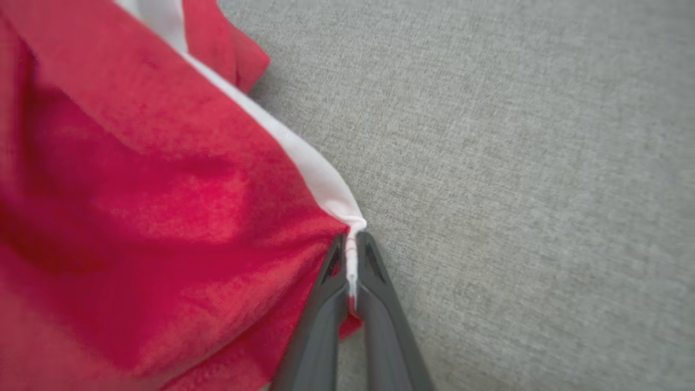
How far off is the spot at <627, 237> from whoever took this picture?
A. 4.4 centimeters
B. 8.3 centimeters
B.
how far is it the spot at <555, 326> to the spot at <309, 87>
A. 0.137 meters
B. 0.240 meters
A.
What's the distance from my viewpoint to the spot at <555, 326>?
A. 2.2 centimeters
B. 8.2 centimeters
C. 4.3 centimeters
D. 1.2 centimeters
B.
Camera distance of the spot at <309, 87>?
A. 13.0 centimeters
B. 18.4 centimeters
A.
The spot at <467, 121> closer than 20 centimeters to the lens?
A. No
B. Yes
B.
